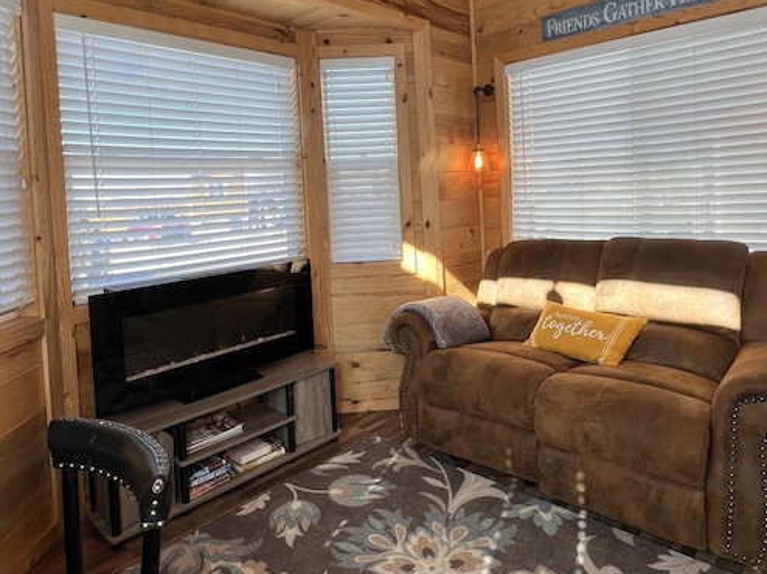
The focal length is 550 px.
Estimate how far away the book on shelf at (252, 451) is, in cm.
285.5
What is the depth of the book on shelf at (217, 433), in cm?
276.8
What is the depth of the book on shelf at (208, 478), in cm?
265.0
